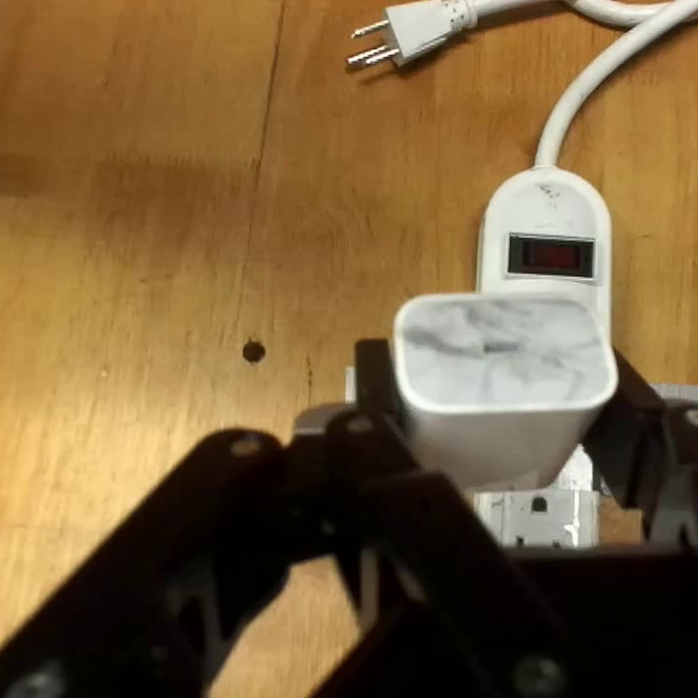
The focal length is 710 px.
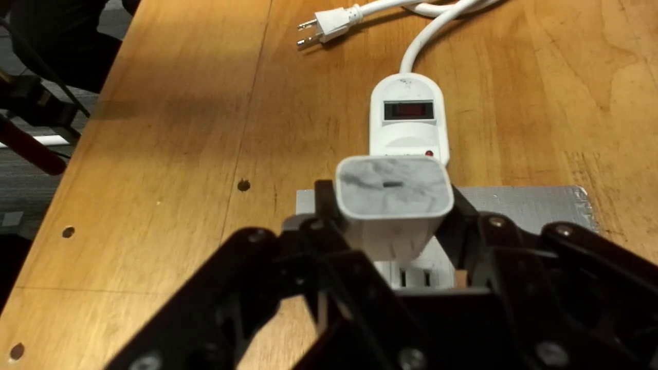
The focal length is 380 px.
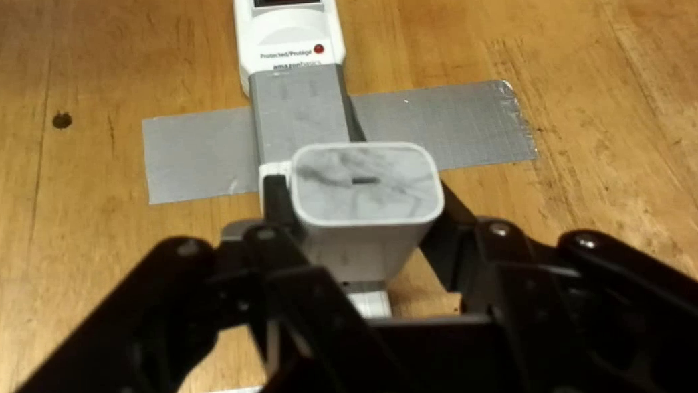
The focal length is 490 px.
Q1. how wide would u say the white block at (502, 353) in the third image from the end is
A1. Just about 0.043 metres.

